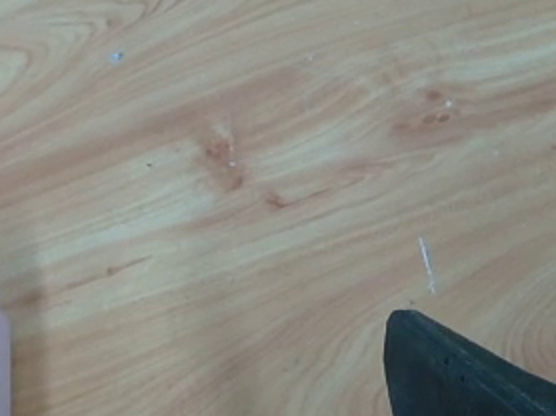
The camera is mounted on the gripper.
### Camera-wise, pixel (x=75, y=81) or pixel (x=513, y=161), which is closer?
Pixel (x=513, y=161).

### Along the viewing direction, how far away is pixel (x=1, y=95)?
Approximately 0.378 m.

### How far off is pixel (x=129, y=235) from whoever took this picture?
Approximately 0.338 m.

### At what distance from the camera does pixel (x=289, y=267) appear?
Approximately 0.321 m.

